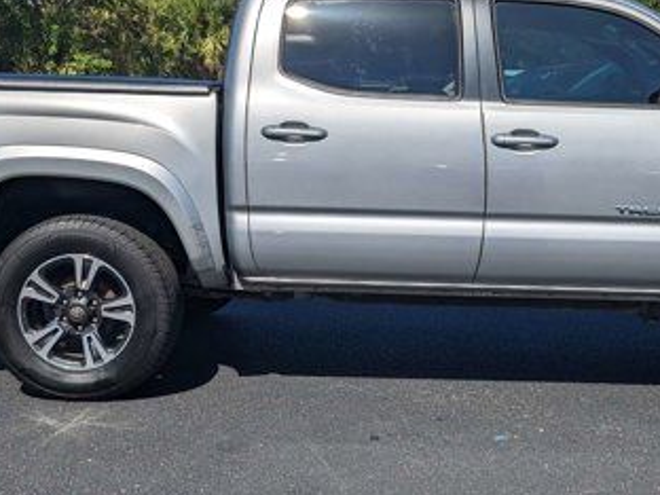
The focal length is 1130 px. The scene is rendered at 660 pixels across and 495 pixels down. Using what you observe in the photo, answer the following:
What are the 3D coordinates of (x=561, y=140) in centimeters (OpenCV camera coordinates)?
(101, -47, 485)

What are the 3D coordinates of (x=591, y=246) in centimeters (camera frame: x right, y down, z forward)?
(115, 0, 487)

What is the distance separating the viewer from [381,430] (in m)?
4.81

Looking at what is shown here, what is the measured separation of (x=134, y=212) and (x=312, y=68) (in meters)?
1.11

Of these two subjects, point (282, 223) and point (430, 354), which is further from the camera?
point (430, 354)

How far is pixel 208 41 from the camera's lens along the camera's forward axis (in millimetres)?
38146

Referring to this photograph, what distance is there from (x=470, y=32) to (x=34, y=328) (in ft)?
7.88

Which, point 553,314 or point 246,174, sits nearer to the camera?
point 246,174

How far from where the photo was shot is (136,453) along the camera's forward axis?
460 cm

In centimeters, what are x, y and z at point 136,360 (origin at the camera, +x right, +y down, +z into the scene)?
(-87, 51, 519)

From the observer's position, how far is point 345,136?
4963mm

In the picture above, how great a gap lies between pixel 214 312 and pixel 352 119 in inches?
96.2

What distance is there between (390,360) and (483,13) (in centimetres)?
189

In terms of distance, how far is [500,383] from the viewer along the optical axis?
5.47 metres

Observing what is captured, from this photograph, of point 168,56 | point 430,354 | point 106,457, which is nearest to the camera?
point 106,457

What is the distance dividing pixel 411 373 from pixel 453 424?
0.82 meters

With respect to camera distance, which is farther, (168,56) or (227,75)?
(168,56)

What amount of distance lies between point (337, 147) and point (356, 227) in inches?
14.4

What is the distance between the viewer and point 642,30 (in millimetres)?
5034

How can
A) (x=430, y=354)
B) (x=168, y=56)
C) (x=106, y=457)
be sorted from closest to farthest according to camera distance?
(x=106, y=457), (x=430, y=354), (x=168, y=56)

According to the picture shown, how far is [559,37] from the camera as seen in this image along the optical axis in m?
5.06

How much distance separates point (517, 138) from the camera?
4869 mm

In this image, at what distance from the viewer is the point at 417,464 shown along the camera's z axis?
14.4ft
